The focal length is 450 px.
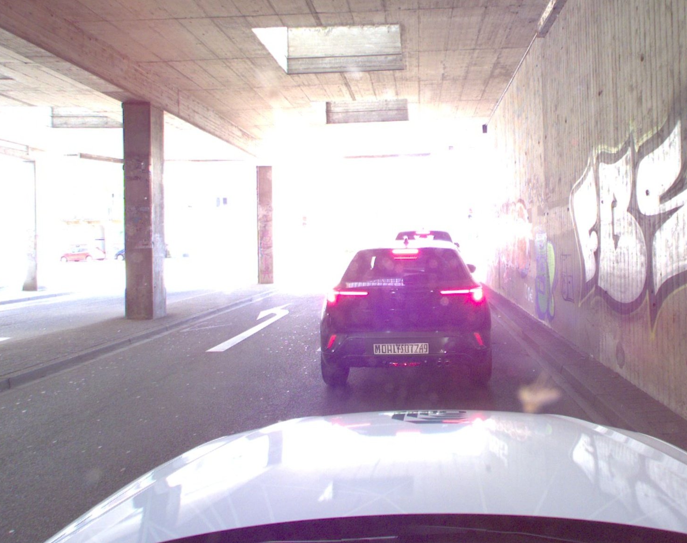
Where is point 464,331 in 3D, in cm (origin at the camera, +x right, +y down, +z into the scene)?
(122, 58, 436)

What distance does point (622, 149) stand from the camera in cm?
405

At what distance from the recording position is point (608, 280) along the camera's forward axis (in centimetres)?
456

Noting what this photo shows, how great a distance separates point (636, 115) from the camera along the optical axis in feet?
12.3

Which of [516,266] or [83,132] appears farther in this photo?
[83,132]

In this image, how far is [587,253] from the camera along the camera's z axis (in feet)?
16.9

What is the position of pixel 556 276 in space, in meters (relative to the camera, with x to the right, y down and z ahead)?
(3.28, 0.09, 6.48)

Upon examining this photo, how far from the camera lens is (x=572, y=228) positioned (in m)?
5.71

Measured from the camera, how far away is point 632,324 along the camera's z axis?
403cm

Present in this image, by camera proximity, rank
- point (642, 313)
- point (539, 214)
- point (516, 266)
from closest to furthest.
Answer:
point (642, 313)
point (539, 214)
point (516, 266)

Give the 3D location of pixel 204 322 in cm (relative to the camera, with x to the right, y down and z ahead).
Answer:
(-252, 93, 943)

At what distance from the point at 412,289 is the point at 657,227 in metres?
2.24

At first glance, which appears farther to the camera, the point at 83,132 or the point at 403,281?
the point at 83,132

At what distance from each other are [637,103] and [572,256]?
8.15 ft

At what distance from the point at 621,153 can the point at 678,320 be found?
5.86 feet

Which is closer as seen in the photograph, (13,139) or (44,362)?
(44,362)

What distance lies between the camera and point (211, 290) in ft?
51.7

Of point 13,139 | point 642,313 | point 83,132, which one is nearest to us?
point 642,313

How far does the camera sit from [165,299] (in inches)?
383

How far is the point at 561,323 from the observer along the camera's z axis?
6316mm

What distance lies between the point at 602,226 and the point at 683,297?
1677 mm

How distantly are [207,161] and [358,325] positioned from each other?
15.8 m

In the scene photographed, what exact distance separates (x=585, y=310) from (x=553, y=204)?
191 cm
